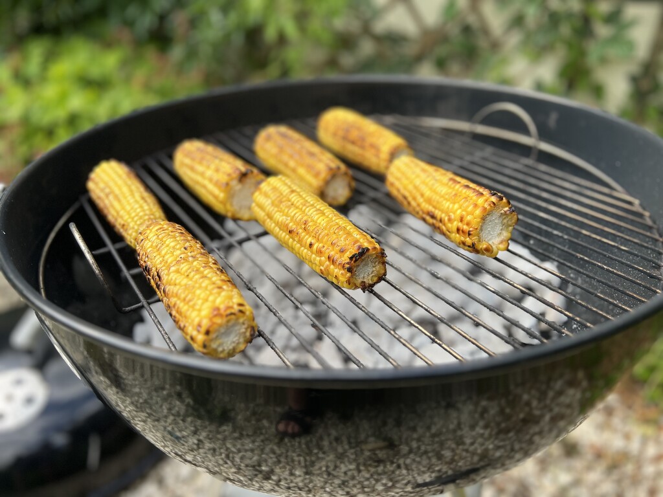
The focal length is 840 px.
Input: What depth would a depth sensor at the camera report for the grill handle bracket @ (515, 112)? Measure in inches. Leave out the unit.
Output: 35.5
